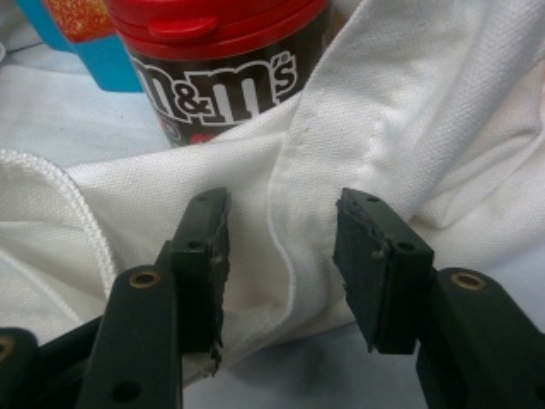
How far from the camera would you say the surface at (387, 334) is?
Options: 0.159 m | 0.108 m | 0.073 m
0.073 m

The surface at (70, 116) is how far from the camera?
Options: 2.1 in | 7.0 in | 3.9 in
7.0 in

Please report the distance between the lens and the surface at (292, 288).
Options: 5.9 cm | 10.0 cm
10.0 cm

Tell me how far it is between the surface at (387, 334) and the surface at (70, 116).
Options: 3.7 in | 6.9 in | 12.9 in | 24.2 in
6.9 in

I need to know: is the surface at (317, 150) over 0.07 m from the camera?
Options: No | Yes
Yes

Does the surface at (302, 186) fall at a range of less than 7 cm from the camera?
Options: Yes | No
No

